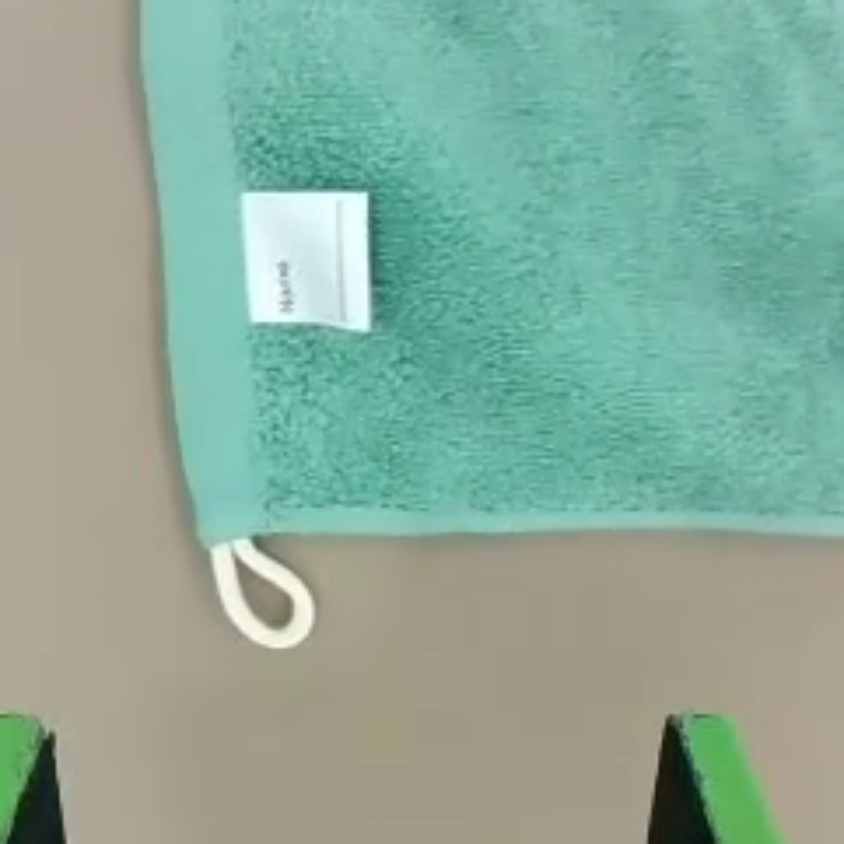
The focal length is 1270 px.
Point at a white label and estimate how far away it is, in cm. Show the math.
Pixel: (306, 236)
Edge pixels: (306, 194), (306, 323)
Span in the image = 323 - 194 = 129 px
True span ~ 3.0 cm
Distance = focal length * true span / span in the image = 1270 * 3.0 / 129 = 29.5 cm
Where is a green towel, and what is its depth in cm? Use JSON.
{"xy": [817, 8], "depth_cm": 27.0}
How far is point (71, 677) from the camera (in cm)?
32.5
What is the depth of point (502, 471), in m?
0.306
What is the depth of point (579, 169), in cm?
28.3
